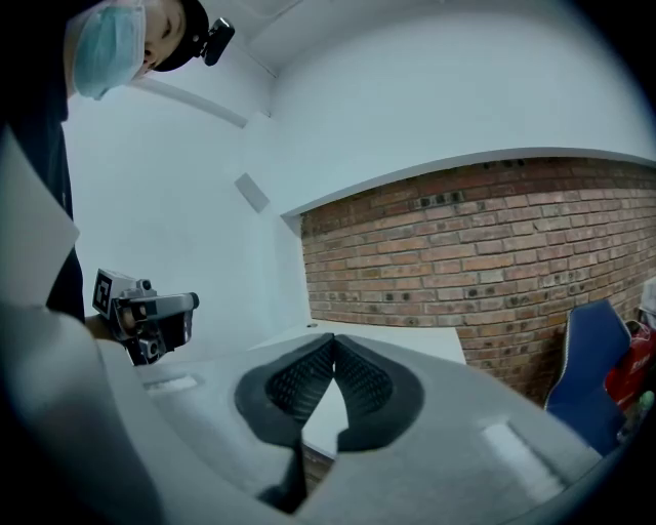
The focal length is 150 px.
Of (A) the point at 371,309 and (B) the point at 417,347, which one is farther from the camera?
(A) the point at 371,309

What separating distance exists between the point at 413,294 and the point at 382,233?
12.69 inches

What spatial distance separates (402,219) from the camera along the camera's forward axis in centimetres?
67.1

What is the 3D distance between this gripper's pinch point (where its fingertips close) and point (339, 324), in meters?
0.786

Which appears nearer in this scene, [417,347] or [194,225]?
[417,347]

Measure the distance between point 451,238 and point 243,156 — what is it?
4.158 ft

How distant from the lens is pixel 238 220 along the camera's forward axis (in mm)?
779

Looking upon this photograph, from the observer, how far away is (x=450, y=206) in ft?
1.821

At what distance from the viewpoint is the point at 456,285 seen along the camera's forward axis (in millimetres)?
554

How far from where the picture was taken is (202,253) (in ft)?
2.043

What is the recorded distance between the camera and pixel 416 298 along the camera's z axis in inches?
25.37

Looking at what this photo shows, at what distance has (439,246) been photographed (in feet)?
1.940

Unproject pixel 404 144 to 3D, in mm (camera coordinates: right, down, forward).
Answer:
(291, -475, 508)

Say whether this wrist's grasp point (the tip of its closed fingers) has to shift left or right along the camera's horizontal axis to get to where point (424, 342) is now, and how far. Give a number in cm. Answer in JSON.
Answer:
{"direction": "right", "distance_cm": 36.7}

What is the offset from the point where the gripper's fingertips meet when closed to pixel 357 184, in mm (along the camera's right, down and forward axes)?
(114, -389, 523)

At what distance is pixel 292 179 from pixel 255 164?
0.296 meters

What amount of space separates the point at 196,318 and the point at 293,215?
2.573ft

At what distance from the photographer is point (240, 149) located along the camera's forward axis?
2.643 ft

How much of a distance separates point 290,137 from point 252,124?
0.356 meters

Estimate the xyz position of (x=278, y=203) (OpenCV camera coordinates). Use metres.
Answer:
(-0.328, -0.351, 0.881)

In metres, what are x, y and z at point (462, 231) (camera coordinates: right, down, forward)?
(0.547, -0.127, 0.535)

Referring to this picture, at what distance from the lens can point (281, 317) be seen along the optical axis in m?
0.816

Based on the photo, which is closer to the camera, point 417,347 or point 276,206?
point 417,347

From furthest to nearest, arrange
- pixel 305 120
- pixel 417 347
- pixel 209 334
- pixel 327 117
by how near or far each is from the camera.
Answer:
pixel 305 120 > pixel 327 117 > pixel 209 334 > pixel 417 347

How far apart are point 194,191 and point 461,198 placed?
1.271m

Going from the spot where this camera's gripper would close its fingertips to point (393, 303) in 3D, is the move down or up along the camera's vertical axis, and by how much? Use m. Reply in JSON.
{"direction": "down", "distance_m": 0.146}

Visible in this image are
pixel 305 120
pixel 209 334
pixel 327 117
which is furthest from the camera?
pixel 305 120
